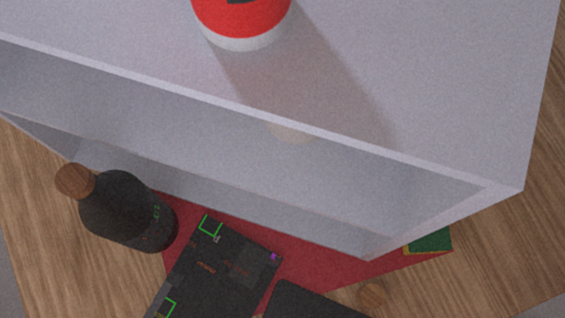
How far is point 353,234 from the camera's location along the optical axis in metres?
0.716

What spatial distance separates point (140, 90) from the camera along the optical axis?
1.725ft

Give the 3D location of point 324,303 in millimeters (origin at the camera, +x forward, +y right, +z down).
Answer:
(696, 57, 195)

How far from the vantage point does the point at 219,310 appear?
0.685 m

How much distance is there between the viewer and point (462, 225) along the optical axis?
737 millimetres

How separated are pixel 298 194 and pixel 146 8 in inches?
10.09

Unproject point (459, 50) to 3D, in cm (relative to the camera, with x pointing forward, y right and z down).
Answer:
(28.7, 9.8, -6.0)

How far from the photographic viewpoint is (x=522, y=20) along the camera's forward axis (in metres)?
0.292

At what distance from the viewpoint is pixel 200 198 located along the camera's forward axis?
72.8cm

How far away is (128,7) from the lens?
0.293 meters

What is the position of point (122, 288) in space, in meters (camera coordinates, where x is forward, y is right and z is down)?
(0.710, -0.225, 0.181)

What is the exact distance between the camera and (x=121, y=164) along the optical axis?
2.430 ft

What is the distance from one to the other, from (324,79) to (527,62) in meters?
0.112

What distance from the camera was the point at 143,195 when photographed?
1.800ft
